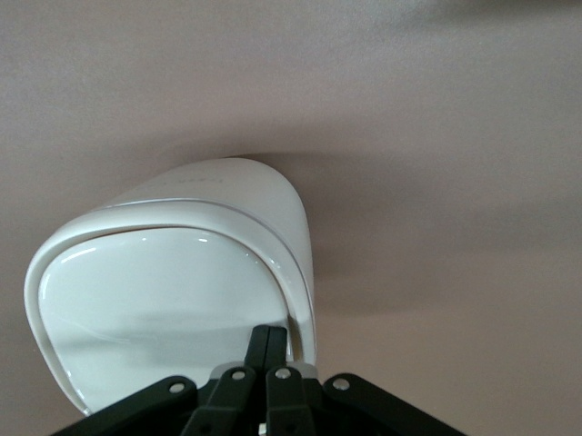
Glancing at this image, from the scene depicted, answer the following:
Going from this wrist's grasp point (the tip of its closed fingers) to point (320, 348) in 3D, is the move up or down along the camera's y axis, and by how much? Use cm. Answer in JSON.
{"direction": "down", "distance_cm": 6.9}

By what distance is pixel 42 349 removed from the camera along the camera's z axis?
172 millimetres

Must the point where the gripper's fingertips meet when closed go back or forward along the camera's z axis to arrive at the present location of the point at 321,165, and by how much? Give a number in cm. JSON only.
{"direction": "forward", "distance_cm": 11.0}

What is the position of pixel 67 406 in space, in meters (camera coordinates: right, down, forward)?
(-0.251, 0.208, 0.383)

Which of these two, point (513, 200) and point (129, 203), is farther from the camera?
point (513, 200)

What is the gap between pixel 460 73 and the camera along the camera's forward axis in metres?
0.23

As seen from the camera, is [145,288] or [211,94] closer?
[145,288]

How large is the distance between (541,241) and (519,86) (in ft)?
0.40

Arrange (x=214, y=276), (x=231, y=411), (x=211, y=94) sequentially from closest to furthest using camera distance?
(x=231, y=411)
(x=214, y=276)
(x=211, y=94)

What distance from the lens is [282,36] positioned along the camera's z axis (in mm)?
234

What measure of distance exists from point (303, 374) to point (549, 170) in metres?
0.24

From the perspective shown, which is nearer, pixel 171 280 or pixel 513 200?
pixel 171 280

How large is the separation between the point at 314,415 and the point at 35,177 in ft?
1.01

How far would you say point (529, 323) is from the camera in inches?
11.92

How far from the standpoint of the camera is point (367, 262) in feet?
0.96

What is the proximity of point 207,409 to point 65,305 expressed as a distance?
108 mm

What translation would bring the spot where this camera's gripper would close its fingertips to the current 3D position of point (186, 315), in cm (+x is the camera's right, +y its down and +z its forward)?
(-3.8, -1.0, 0.0)

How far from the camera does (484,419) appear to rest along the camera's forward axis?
1.138 ft

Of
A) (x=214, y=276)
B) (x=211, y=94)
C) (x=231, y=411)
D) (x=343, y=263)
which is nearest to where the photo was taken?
(x=231, y=411)

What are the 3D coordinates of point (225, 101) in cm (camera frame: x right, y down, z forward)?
(-5.0, -8.5, 25.2)

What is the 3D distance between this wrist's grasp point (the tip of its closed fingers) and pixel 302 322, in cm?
1.5

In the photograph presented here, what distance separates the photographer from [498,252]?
28.0 cm

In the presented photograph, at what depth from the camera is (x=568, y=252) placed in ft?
0.90

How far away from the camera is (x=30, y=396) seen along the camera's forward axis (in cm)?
38.1

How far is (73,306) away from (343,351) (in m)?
0.24

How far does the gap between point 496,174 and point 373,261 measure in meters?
0.11

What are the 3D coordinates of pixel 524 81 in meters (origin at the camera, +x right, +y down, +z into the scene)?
(0.154, -0.093, 0.233)
